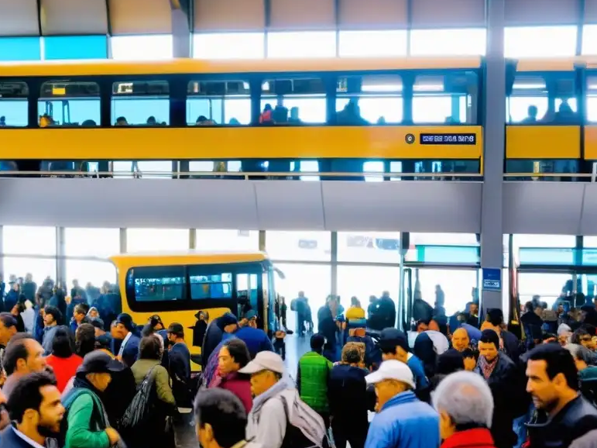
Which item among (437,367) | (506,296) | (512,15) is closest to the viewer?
(437,367)

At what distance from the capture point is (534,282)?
1389 centimetres

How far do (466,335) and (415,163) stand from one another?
6.73m

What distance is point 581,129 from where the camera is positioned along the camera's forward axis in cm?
1364

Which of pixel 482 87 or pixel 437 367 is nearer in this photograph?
pixel 437 367

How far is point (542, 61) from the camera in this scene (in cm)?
1383

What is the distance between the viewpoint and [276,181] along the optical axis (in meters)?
14.6

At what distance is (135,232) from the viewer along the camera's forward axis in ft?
67.6

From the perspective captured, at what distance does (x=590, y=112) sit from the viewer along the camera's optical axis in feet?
44.8

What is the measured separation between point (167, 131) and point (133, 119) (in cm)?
77

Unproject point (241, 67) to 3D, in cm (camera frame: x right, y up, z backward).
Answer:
(-114, 309, -1416)

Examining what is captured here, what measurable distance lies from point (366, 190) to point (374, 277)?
588 centimetres

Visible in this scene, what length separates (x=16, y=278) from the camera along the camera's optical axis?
1996 centimetres

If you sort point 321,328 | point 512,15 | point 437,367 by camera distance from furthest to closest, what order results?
1. point 512,15
2. point 321,328
3. point 437,367

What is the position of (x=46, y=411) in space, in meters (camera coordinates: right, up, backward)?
(-1.27, -0.94, -3.64)

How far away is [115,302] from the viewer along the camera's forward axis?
1385cm

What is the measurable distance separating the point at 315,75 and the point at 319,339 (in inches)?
302

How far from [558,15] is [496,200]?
25.1ft

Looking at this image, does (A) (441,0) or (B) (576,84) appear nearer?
(B) (576,84)

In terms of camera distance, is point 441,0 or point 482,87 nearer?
point 482,87

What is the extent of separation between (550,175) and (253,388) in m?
10.7

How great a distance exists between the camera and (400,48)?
1968 cm

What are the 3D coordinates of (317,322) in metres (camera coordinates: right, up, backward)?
(0.49, -2.64, -19.43)
